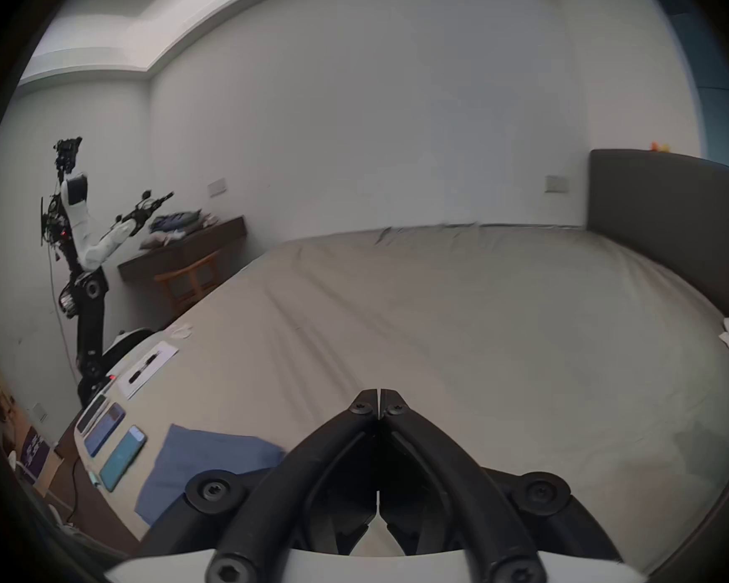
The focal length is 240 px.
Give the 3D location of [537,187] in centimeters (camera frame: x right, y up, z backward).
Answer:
(99.0, 60.5, -104.8)

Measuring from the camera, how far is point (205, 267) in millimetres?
1346

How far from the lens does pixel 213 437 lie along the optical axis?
0.280m

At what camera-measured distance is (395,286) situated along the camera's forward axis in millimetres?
696

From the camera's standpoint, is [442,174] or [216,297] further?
[442,174]

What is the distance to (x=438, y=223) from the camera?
1279 millimetres

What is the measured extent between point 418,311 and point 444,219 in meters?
0.896

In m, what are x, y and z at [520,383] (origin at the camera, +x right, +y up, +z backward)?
(0.253, -0.153, -0.316)

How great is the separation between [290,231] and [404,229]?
716 mm

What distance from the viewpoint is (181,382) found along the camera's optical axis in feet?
1.366

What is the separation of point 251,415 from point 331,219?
1217 mm

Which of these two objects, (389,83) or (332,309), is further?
(389,83)

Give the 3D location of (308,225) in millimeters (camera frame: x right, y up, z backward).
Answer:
(-354, 408, -1421)

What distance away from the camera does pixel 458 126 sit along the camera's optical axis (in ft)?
3.283

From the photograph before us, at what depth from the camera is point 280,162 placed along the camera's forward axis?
125.3cm

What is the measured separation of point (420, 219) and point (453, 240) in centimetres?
33.1

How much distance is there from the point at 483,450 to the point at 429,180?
1258mm

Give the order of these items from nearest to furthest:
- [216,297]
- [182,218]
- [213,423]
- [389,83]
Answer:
[213,423]
[216,297]
[389,83]
[182,218]

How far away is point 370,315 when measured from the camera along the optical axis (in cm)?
57.7

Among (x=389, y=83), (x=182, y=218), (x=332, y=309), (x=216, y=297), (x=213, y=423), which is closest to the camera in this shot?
(x=213, y=423)

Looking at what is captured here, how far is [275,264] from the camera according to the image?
1080 millimetres

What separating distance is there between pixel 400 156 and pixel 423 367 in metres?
1.141

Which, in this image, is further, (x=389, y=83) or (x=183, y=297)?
(x=183, y=297)
